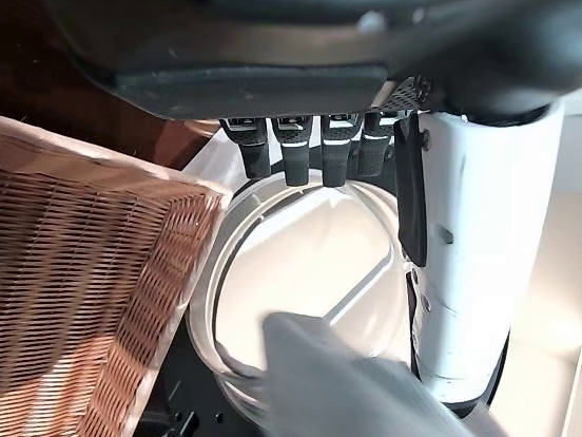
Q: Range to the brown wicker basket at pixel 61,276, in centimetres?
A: 32.8 centimeters
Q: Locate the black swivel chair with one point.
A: black swivel chair not visible
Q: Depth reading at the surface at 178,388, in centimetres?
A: 40.6 centimeters
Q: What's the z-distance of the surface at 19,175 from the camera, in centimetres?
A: 27.8 centimeters
